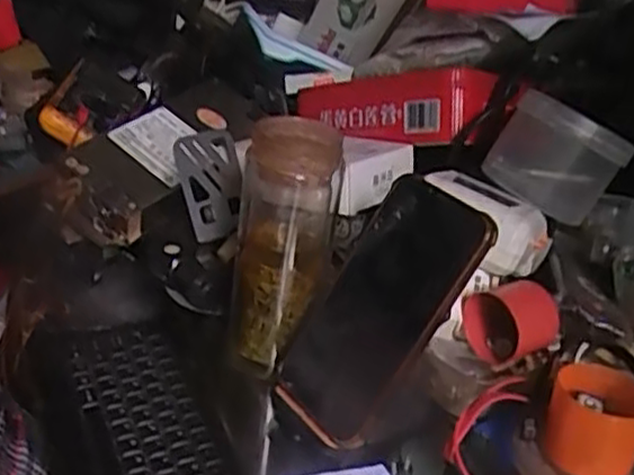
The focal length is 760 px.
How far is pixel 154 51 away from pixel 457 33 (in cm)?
47.6

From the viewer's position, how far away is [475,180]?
55.0 cm

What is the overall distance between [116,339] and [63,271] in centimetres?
14.3

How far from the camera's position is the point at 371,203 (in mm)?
598

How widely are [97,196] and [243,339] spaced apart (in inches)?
8.82

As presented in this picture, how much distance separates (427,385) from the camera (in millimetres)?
510

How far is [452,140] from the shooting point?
60.8cm

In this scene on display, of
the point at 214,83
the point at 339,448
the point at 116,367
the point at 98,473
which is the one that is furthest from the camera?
the point at 214,83

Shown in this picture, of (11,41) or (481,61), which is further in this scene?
(11,41)

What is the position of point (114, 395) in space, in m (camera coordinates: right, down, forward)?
(-0.178, 0.139, 0.657)

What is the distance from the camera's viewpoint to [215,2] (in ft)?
2.773

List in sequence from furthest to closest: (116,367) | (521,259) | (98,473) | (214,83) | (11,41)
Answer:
(11,41) > (214,83) > (116,367) > (98,473) > (521,259)

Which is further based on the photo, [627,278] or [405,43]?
[405,43]

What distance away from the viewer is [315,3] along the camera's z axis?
84.5 centimetres

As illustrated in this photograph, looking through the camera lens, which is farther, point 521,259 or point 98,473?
point 98,473

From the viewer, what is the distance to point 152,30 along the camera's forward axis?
0.984 meters

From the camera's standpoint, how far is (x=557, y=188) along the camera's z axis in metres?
0.587

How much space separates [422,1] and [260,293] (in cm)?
32.6

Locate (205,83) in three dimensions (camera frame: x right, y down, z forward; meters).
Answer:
(-0.119, -0.164, 0.804)

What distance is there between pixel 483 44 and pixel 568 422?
345 millimetres

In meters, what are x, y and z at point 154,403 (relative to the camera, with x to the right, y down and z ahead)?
(-0.141, 0.145, 0.652)

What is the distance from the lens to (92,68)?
919 millimetres

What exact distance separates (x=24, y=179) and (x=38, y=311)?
17.0 cm
